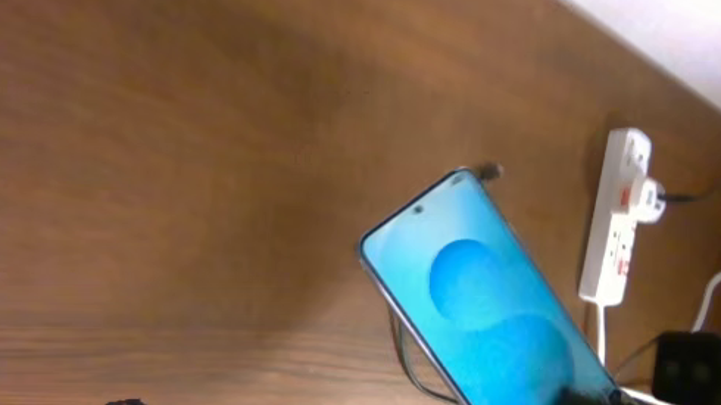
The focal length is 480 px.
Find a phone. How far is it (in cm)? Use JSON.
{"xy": [458, 277], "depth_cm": 21.5}
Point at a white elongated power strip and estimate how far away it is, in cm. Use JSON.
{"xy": [608, 259], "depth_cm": 55.1}
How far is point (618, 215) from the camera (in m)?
0.549
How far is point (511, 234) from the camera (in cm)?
22.2
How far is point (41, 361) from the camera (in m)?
0.295
